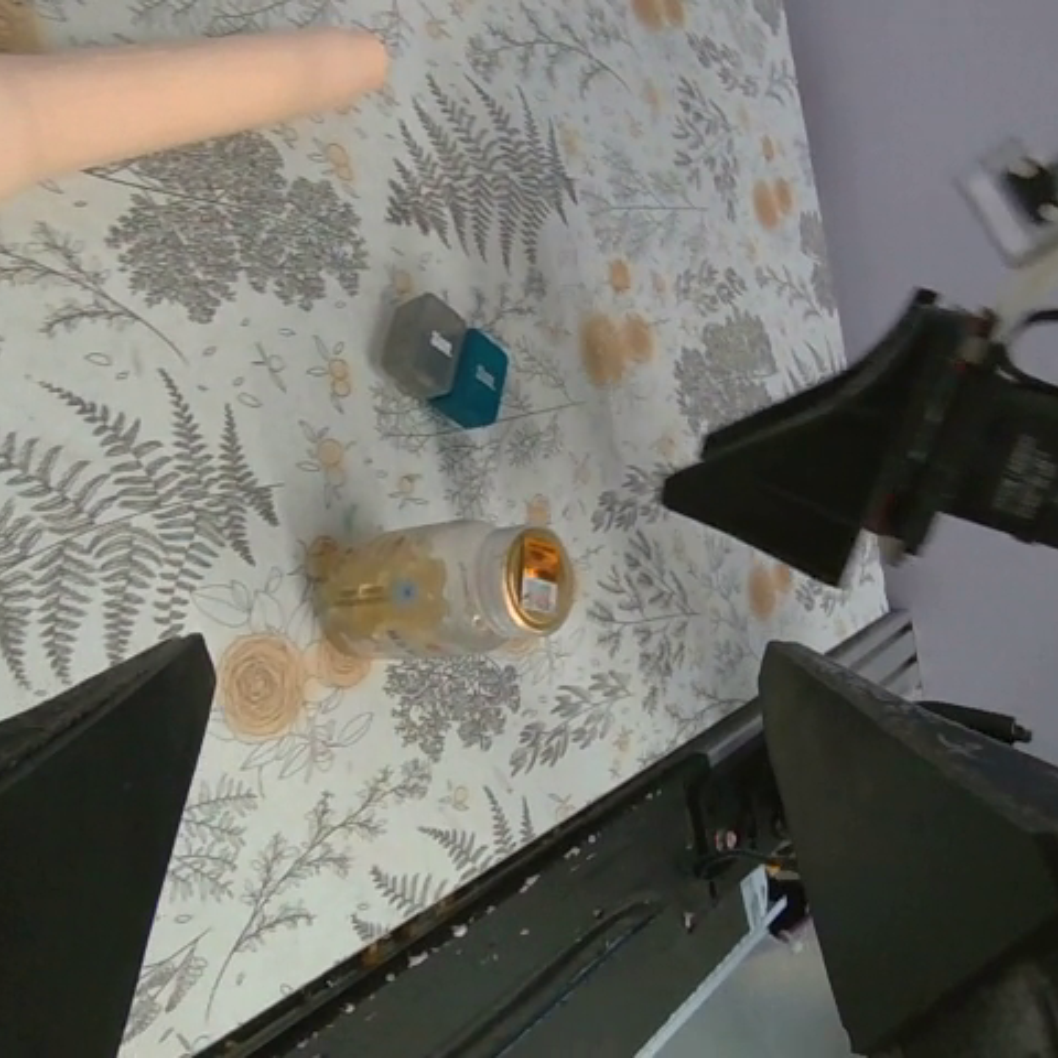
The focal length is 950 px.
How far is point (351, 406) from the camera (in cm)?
40.1
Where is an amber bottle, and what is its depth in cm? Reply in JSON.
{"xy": [448, 591], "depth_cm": 33.1}
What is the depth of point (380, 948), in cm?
38.3
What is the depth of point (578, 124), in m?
0.55
